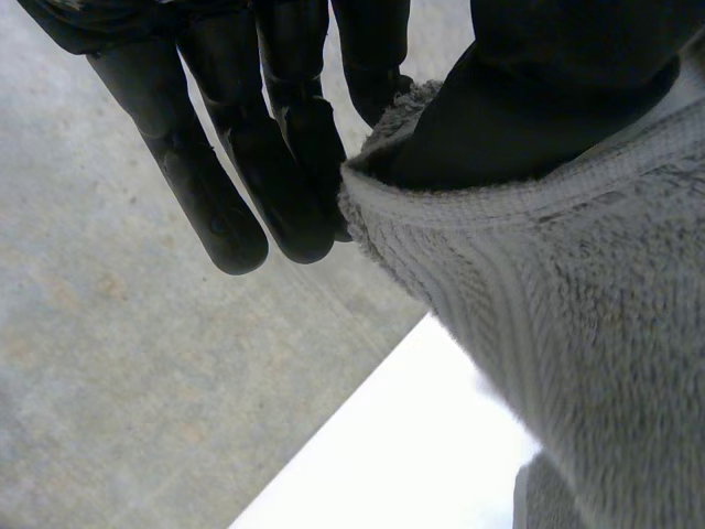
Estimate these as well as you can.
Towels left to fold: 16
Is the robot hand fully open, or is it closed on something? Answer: Closed on something
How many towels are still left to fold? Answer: 16 towels
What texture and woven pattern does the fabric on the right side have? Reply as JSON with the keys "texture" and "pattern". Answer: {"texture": "fuzzy, looped pile", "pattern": "ribbed band near the edge"}
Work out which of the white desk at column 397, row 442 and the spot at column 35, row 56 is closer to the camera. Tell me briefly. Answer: It's the white desk at column 397, row 442.
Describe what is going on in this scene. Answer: A black robot hand is holding the edge of a grey, towel-like cloth that hangs down the right side of the view. Below it are a bright white surface and a mottled grey floor.
